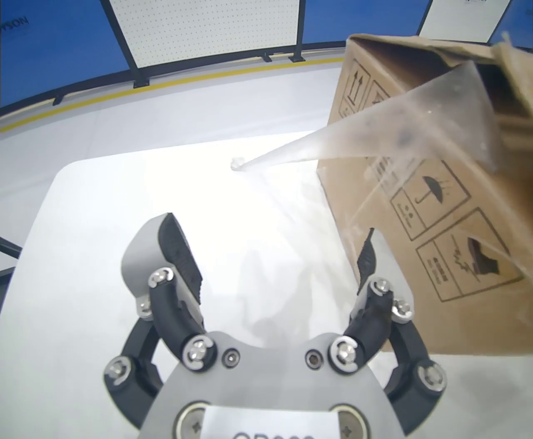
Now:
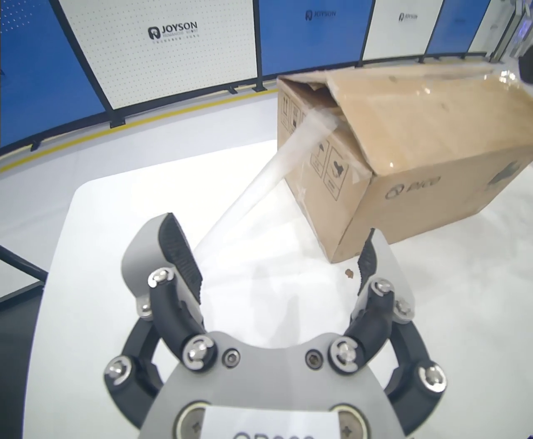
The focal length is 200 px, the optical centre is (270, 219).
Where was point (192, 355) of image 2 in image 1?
on the gripper
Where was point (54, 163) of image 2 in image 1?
[74, 121]
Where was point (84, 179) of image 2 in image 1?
[101, 142]
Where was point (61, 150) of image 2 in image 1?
[83, 108]
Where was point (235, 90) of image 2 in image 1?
[270, 57]
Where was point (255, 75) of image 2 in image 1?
[293, 43]
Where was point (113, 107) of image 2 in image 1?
[138, 65]
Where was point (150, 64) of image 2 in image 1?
[180, 19]
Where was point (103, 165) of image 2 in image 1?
[122, 128]
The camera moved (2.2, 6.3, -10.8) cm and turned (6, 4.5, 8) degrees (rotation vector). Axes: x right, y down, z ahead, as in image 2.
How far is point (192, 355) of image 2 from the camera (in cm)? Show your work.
In image 1: it moves with the camera, so can't triangulate
Depth by eye ≈ 5.9 cm
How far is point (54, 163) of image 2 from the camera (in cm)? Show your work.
In image 1: (74, 121)
Lens distortion: too large to triangulate
Depth by eye ≈ 147.2 cm
